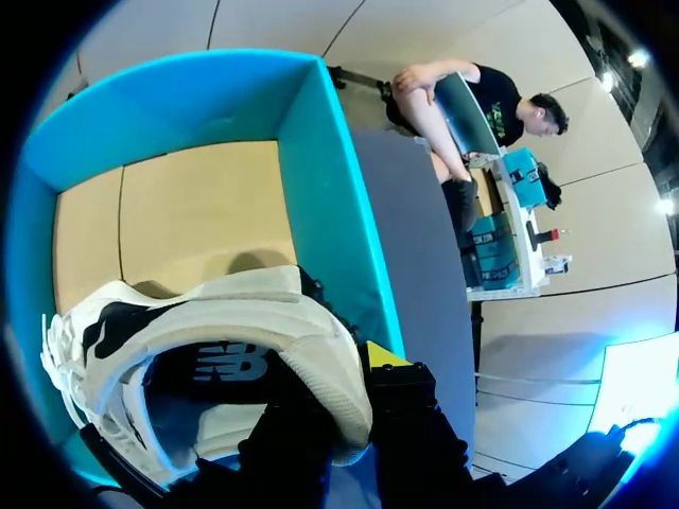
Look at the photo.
From the lens, the spot at pixel column 365, row 152 is about 0.328 m away.
The actual distance between the spot at pixel column 347, row 107 and the spot at pixel column 176, row 150 is close to 1.552 m.
The spot at pixel column 249, row 293 lies at roughly 0.085 m from the camera.
The distance between the lens and the spot at pixel column 347, row 107 is 1.358 m.
The range from the camera to the spot at pixel column 176, row 150 is 0.176 m.
Checking the spot at pixel column 467, row 323 against the spot at pixel column 492, row 117, the farther from the camera turns out to be the spot at pixel column 492, row 117.
Measured point to point, the spot at pixel column 492, row 117 and the spot at pixel column 517, row 123 are 0.178 m apart.
The distance from the camera to the spot at pixel column 517, row 123 is 0.784 m.
